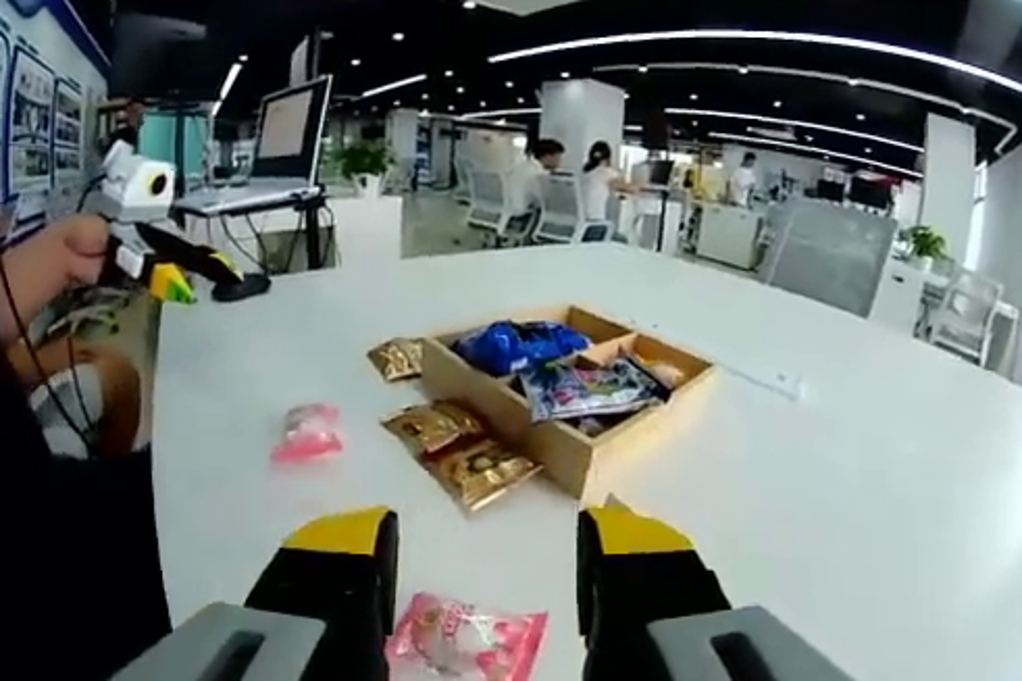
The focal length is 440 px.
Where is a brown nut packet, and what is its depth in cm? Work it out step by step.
Pixel: (433, 427)
Edges: (399, 438), (470, 413)
Span in pixels = √((470 - 399)² + (438 - 413)²) = 75 px
Actual span ≈ 5.8 cm
Depth = focal length · actual span / span in pixels = 440 · 5.8 / 75 = 34.0 cm
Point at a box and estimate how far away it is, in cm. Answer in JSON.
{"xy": [575, 459], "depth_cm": 26.5}
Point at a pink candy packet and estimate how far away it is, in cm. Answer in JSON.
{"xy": [446, 636], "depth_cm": 14.7}
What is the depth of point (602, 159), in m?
3.099
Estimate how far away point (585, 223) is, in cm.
309.9
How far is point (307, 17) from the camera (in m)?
0.700
